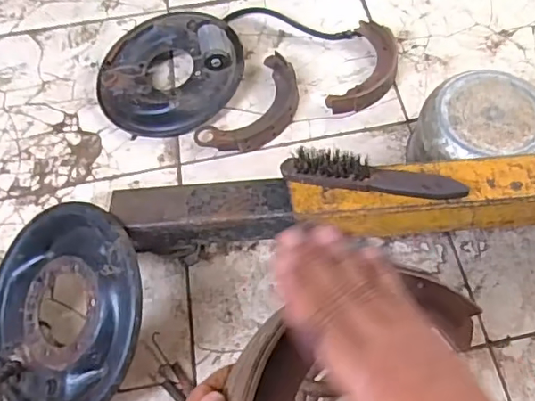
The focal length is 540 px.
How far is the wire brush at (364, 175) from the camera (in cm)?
68.0
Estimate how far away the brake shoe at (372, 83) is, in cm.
101.5
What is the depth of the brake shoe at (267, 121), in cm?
96.9
